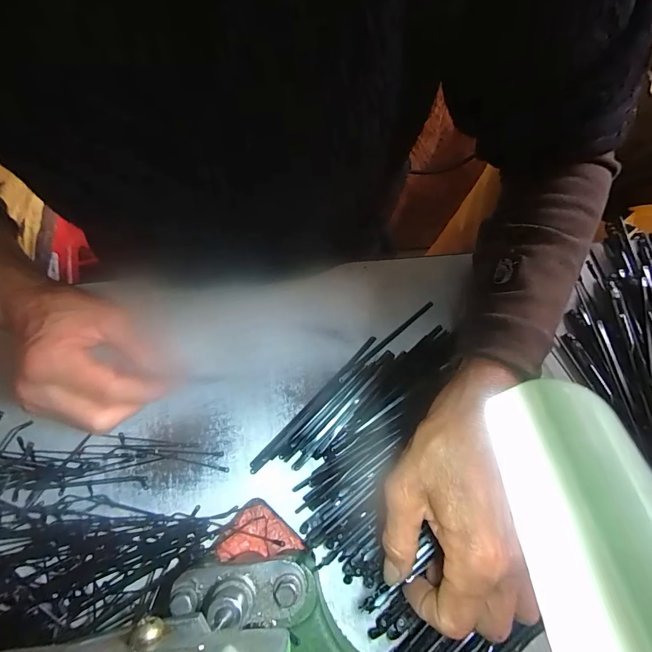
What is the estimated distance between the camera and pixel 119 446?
10.50 inches

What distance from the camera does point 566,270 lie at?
218 millimetres

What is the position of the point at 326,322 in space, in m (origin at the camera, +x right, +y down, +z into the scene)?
(0.000, -0.003, 0.294)

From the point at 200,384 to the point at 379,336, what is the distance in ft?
0.48

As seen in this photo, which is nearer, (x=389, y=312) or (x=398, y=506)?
(x=398, y=506)

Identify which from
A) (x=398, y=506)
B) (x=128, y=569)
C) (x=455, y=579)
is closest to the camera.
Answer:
(x=455, y=579)

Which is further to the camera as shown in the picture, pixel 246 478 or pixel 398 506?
pixel 246 478

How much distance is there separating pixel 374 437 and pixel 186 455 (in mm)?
141

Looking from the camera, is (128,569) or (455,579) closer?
(455,579)

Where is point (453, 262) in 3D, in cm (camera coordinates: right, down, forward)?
(10.7, -5.4, 29.9)

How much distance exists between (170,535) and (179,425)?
74 millimetres

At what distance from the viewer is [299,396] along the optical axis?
27.8 cm

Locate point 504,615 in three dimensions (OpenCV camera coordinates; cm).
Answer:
(9.1, 14.8, 18.2)

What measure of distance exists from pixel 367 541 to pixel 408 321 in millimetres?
162

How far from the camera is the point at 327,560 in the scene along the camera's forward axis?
24.0 centimetres

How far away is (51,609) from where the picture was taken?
23.5 centimetres

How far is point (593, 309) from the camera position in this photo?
11.21 inches

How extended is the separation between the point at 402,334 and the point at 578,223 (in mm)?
136

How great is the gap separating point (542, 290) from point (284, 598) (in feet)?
0.77

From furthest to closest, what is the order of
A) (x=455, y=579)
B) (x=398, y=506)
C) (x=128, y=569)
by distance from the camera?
(x=128, y=569) → (x=398, y=506) → (x=455, y=579)

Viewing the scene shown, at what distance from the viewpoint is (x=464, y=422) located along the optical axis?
0.640 ft

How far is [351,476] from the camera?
0.25 m

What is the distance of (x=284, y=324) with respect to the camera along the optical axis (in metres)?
0.29
